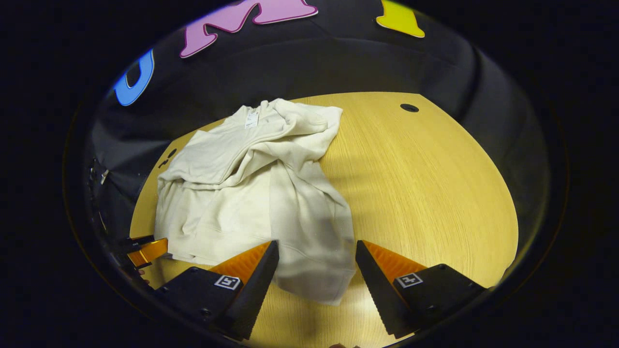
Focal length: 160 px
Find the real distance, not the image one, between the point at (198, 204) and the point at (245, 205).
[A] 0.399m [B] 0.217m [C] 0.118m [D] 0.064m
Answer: [C]
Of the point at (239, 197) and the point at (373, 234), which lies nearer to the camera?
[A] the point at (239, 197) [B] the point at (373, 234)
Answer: [B]
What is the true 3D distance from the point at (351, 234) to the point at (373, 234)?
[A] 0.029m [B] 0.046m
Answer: [A]
